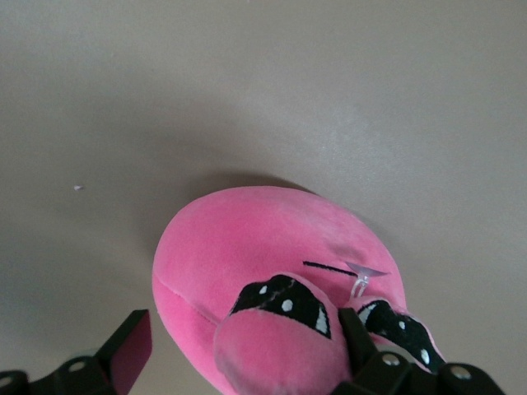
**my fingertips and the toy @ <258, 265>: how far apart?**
Around 4.6 cm.

